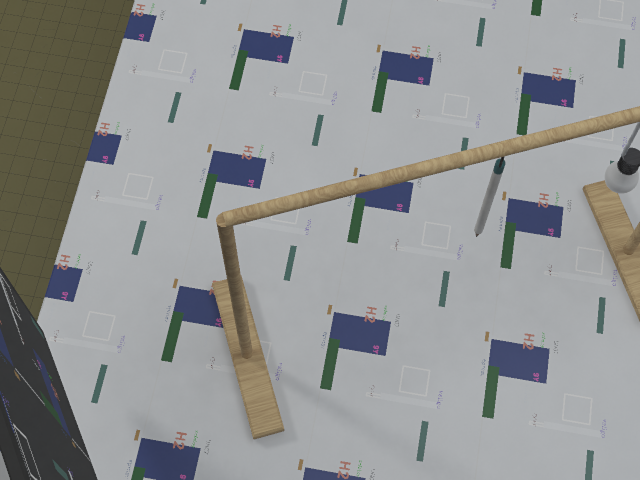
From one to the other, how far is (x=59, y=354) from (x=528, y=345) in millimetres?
452

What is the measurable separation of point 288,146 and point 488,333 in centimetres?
28.5

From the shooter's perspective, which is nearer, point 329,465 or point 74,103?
point 329,465

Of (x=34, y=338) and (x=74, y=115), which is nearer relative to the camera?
(x=34, y=338)

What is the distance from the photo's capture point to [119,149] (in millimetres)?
1145

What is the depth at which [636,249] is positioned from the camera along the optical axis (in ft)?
3.571

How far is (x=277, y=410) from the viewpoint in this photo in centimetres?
101.9

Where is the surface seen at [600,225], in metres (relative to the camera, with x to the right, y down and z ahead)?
(0.283, -0.015, 1.104)

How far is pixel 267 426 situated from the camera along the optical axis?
1.012 m

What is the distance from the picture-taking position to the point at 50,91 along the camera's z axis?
6.245ft

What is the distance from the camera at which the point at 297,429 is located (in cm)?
102.4

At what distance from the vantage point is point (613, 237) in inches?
43.06

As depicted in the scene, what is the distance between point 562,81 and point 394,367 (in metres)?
0.374

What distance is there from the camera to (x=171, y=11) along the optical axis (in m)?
1.217

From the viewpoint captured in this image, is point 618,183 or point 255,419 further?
point 255,419

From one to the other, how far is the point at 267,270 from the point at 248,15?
1.010 feet

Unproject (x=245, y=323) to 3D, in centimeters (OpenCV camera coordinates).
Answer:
(-6.5, 7.3, 95.5)

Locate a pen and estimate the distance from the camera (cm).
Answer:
(489, 197), 86.9 cm
